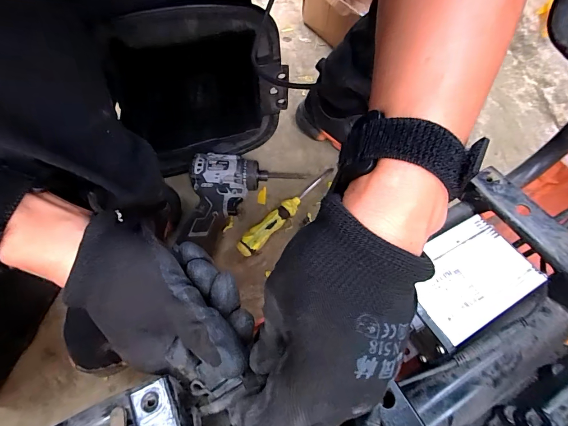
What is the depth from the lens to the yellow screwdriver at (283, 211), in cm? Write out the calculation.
Edge pixels: (330, 168), (242, 256)
Actual size parallel to the image plane ~ 19.3 cm
Size in the image = sqrt((330 - 242)**2 + (256 - 168)**2) = 124 px
Focal length ~ 320 px
Depth = focal length * actual size / size in the image = 320 * 19.3 / 124 = 49.8 cm
